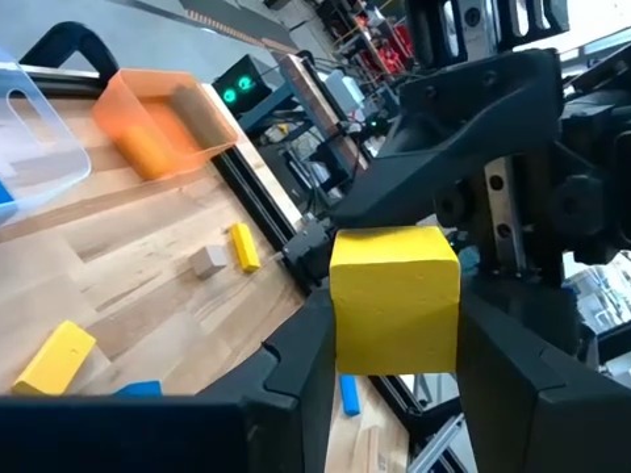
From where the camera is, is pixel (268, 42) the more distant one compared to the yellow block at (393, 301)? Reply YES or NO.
YES

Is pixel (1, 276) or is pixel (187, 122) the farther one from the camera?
pixel (187, 122)

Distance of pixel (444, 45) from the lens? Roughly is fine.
approx. 7 inches

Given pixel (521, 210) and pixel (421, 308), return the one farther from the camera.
pixel (521, 210)

